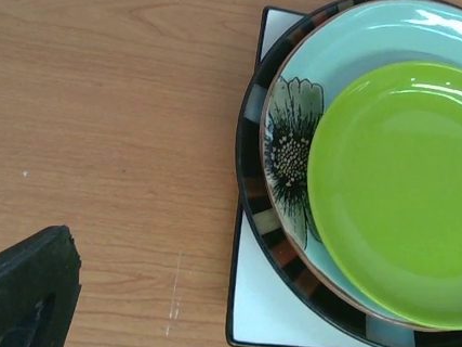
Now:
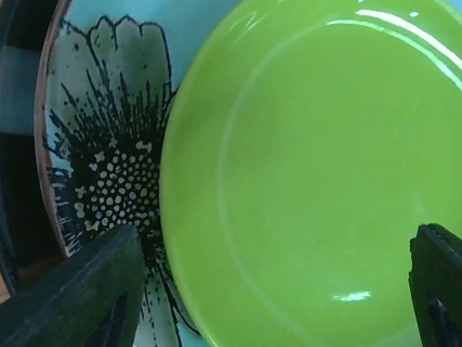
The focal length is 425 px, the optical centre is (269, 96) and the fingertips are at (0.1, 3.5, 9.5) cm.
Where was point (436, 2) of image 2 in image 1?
out of view
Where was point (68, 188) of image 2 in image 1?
[270, 145]
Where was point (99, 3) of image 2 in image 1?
[294, 70]
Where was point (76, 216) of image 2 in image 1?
[270, 158]
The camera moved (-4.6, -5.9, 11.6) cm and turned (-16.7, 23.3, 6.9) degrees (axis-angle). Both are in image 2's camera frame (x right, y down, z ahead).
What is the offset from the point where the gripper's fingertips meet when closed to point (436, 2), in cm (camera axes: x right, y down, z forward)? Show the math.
In image 1: out of view, so can't triangulate
Depth ≈ 16.1 cm
Right of the camera = (x - centre x) · depth / focal length = (436 - 269) · 16.1 / 425 = 6.3 cm
Down from the camera = (y - centre y) · depth / focal length = (2 - 96) · 16.1 / 425 = -3.6 cm
Offset = (right, down, depth) - fingertips = (6.3, -3.6, 16.1) - (0.1, 3.5, 9.5) = (6.2, -7.1, 6.6) cm
If I closed now, would that point be between the fingertips? no
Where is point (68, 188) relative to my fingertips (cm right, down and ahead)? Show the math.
In image 1: (270, 145)
Lens distortion: small
Without the rotation = (270, 145) rotated by (16.7, -23.3, -6.9) degrees = (84, 28)
Parallax in y = 28 - 188 = -160 px
Pixels from centre = 28 - 96 = -68 px
Depth = (focal length · move down - pixels from centre · move ahead) / parallax = (425 · (-5.9) - (-68) · 11.6) / (-160) = (-2507.5 - (-788.8)) / (-160) = -1718.7 / (-160) = 10.7 cm
Right of the camera = (x - centre x) · depth / focal length = (68 - 269) · 10.7 / 425 = -5.1 cm
Down from the camera = (y - centre y) · depth / focal length = (188 - 96) · 10.7 / 425 = 2.3 cm
Offset = (right, down, depth) - fingertips = (-5.1, 2.3, 10.7) - (0.1, 3.5, 9.5) = (-5.2, -1.2, 1.2) cm
If I closed now, would that point be between the fingertips? no
